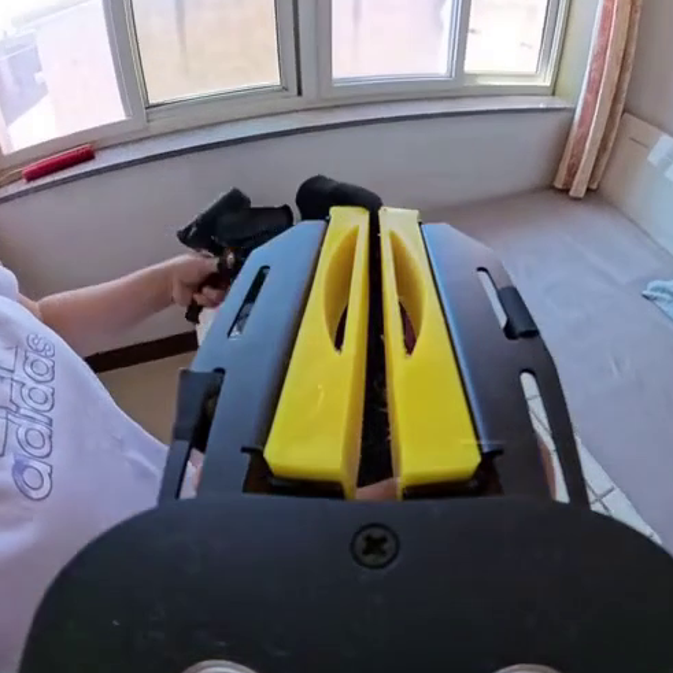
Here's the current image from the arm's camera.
- the spot at pixel (213, 37) z-depth (metres): 1.1
- the spot at pixel (213, 37)–the spot at pixel (328, 108) distance (metres): 0.5
- the spot at pixel (587, 100) depth from viewpoint (metres): 1.3
- the spot at pixel (657, 152) camera distance (metres): 1.3
- the spot at pixel (511, 13) depth (metres): 1.2
- the spot at pixel (328, 108) depth (metres): 1.3
- camera-to-spot at pixel (565, 126) distance (metres): 1.5
- the spot at pixel (565, 126) to the spot at pixel (511, 13) dist (metres): 0.6
